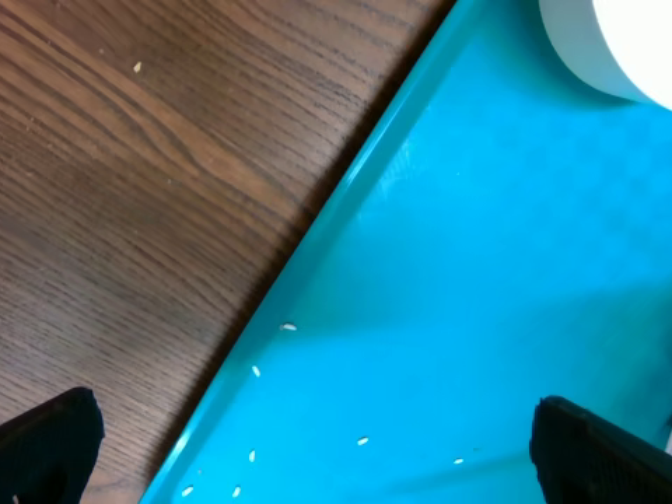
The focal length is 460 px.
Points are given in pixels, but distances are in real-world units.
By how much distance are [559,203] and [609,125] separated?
0.131 feet

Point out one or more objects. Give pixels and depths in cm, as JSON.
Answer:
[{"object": "wooden tabletop", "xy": [52, 184], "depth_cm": 17.3}]

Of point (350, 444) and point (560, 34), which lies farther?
point (350, 444)

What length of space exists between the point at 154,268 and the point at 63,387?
7.0 centimetres

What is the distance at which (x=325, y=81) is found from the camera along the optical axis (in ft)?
0.598

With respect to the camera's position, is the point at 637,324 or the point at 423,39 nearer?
the point at 423,39

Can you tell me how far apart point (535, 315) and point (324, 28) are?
164 millimetres

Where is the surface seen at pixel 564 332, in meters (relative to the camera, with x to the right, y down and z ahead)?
(0.115, 0.040, 0.232)

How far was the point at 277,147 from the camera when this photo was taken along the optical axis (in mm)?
186

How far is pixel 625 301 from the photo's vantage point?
0.233m

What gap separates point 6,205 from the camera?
172 millimetres

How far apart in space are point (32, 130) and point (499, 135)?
0.616 feet

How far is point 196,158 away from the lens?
18.1cm

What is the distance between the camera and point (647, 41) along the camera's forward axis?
19.0 cm

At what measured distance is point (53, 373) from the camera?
0.193 m

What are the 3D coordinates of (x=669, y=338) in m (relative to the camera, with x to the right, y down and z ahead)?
(0.175, 0.045, 0.244)

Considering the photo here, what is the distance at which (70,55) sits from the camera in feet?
0.534

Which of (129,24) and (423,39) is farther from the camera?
(423,39)
